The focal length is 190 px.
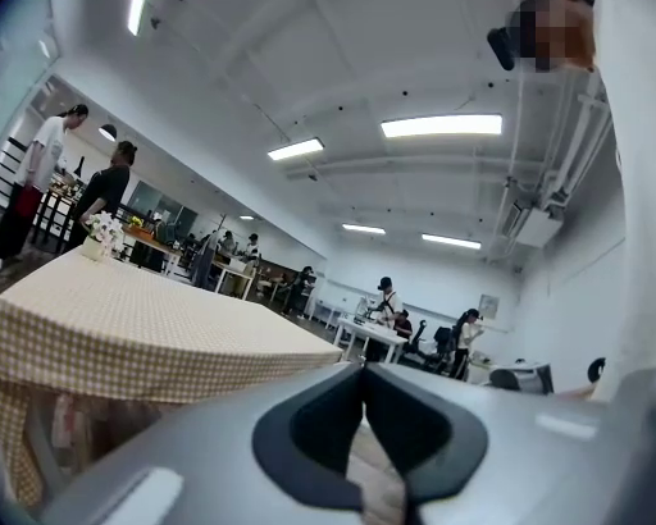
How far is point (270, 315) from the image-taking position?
4.179ft

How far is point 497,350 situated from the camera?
10.451 feet

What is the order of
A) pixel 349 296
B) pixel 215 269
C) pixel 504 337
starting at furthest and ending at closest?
pixel 349 296 → pixel 215 269 → pixel 504 337

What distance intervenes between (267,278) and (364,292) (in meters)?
3.13

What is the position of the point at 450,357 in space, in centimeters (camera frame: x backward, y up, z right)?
(-257.4, -158.8, 196.9)

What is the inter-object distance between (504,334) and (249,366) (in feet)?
17.22

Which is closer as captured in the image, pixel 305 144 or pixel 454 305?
pixel 305 144

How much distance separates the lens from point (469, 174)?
7.586 ft

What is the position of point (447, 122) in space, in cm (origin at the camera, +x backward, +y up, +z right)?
(-137.6, 135.1, 107.7)

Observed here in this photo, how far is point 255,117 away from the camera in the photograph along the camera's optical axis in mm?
3209

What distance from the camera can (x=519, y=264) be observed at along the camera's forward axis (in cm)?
343.2

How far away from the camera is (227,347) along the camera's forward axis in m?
0.54

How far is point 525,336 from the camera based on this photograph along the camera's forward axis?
236.2 centimetres

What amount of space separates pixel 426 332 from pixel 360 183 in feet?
12.81

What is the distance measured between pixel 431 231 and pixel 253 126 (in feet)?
15.19

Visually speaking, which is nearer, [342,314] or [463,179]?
[463,179]

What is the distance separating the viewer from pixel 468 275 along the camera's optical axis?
4095mm

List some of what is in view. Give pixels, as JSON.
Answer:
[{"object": "table", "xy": [137, 325]}]
